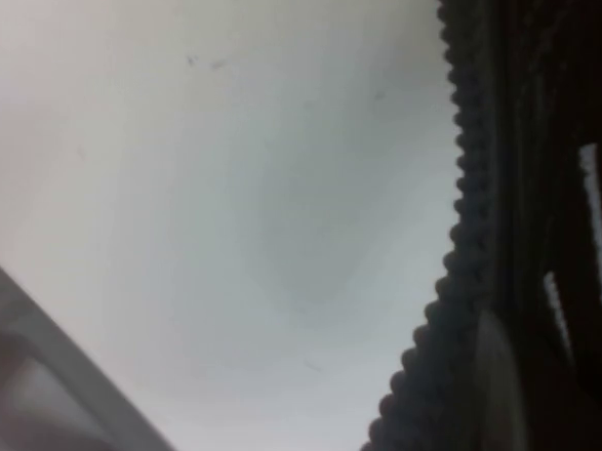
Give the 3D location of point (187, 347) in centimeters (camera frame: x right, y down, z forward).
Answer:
(-5.0, 5.4, 27.2)

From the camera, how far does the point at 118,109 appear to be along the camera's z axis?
0.868 ft

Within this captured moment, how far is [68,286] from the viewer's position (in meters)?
0.274

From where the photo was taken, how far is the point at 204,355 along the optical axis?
27.2 cm

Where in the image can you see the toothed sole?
(462,216)

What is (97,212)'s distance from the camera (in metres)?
0.270

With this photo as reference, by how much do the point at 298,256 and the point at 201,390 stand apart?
0.075 metres

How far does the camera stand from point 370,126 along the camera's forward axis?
256 mm

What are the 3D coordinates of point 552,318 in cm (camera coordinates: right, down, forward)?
(4.4, 1.6, 10.9)

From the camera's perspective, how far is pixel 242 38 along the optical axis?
0.842 ft

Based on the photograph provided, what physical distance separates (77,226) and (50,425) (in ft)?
0.305

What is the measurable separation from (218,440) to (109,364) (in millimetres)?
60

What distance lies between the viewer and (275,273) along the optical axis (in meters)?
0.265

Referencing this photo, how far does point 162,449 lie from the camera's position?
0.277m

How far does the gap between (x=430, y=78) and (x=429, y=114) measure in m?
0.014
